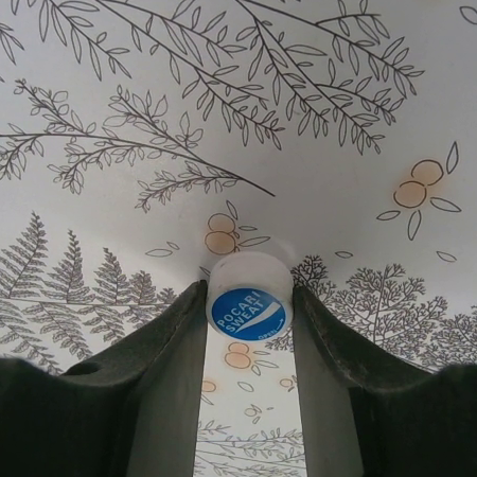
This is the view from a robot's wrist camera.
the white cap grip opening:
2.7 cm
the white cap camera depth:
13.5 cm
